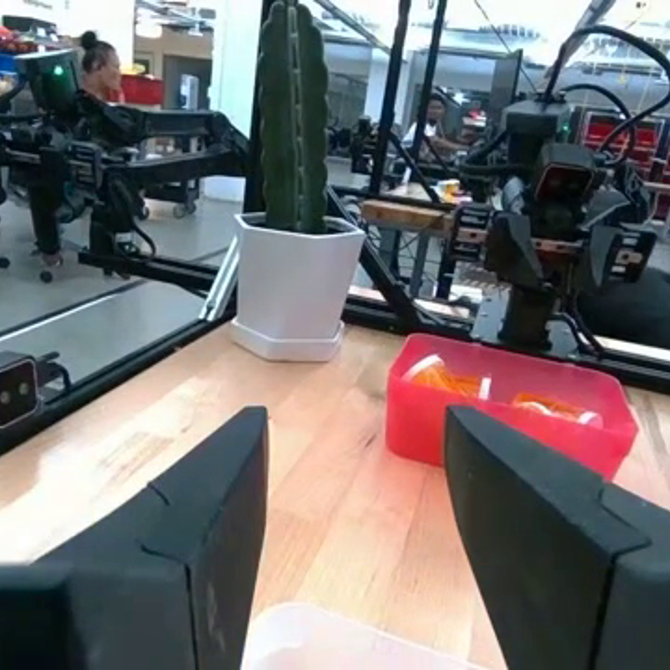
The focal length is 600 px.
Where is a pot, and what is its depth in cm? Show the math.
Location: (298, 267)
Edges: (293, 359), (300, 233)
Size in pixels = √((300 − 293)² + (359 − 233)²) = 126 px
Physical size ≈ 13.6 cm
Distance from the camera = focal length × physical size ÷ size in pixels = 600 × 13.6 ÷ 126 = 64.8 cm
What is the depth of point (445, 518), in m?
0.411
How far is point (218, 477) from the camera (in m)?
0.076
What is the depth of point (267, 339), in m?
0.635
